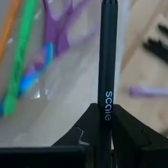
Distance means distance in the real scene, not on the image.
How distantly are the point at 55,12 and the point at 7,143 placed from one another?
149 mm

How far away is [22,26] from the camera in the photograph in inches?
6.99

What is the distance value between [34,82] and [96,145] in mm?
135

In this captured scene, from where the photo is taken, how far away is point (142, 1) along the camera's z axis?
0.853ft

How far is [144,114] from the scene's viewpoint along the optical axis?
24.3 cm

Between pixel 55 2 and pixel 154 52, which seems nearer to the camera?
pixel 55 2

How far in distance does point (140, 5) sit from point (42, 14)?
157mm

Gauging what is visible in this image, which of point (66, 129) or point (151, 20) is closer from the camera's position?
point (66, 129)

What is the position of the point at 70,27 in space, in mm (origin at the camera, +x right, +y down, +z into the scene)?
(-16, -68, 202)

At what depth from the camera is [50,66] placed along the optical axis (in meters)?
0.19

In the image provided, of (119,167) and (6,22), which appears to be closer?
(119,167)

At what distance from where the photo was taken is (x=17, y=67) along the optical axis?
173 millimetres

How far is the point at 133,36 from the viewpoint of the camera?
0.25 metres

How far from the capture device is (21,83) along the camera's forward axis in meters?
0.17

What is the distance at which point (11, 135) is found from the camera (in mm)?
168

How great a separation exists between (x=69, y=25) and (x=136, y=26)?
0.360 ft

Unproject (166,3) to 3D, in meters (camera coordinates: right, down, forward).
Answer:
(0.143, -0.138, 0.284)
